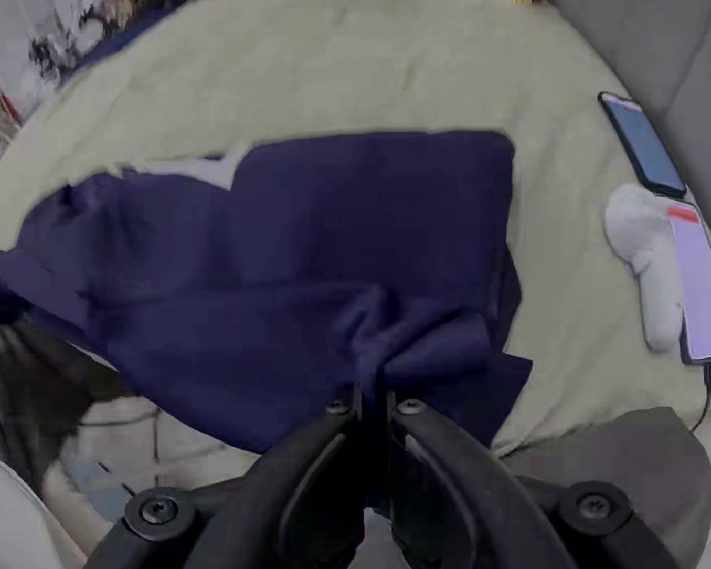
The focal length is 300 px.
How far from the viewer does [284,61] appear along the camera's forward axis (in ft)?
1.01

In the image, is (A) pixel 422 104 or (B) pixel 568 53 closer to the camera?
(A) pixel 422 104

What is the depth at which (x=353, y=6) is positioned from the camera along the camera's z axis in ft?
1.24

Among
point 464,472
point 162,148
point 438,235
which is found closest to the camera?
point 464,472

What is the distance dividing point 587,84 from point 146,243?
532mm

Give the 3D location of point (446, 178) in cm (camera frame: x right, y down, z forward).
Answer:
(5.5, -6.3, 16.6)

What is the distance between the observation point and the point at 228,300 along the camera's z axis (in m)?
0.17

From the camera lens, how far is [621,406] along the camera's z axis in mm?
136

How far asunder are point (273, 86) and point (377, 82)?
0.395ft

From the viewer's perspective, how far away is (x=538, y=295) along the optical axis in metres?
0.17

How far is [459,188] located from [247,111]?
0.25m

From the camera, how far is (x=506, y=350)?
6.48 inches

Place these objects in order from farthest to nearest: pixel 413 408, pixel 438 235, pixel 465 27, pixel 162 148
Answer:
pixel 465 27 → pixel 162 148 → pixel 438 235 → pixel 413 408

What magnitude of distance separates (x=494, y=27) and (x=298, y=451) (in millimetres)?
561

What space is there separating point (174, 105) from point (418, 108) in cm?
31.7

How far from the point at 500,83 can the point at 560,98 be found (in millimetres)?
76

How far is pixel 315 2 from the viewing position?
15.93 inches

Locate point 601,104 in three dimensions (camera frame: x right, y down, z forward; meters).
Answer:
(0.301, -0.214, 0.234)

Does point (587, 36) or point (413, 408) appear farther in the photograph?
point (587, 36)

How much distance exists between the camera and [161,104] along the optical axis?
0.31 meters

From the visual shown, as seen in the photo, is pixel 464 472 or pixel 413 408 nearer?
pixel 464 472

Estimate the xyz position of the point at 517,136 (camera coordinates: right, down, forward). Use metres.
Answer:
(0.148, -0.134, 0.224)

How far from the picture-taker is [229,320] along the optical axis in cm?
16.6
